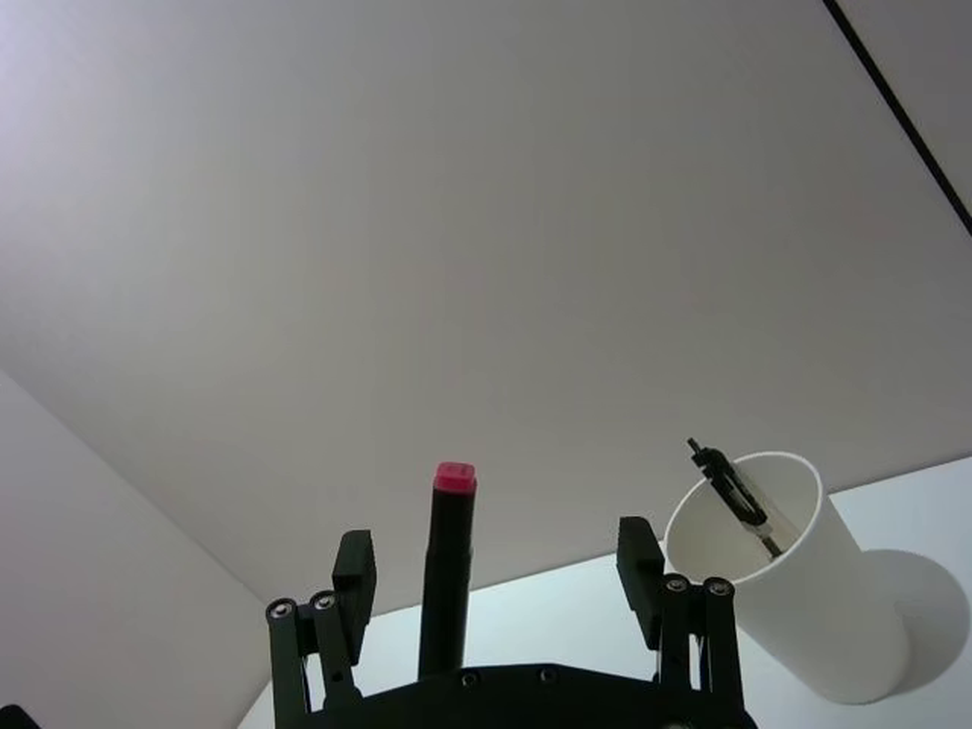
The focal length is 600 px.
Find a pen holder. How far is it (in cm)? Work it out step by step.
Pixel: (811, 606)
Endpoints: (751, 636), (845, 526)
Size in the image = √((845 − 751)² + (636 − 526)²) = 145 px
Physical size ≈ 7.1 cm
Distance from the camera = focal length × physical size / size in the image = 600 × 7.1 / 145 = 29.4 cm
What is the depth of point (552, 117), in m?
0.342
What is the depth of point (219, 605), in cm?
85.6
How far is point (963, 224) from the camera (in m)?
0.302
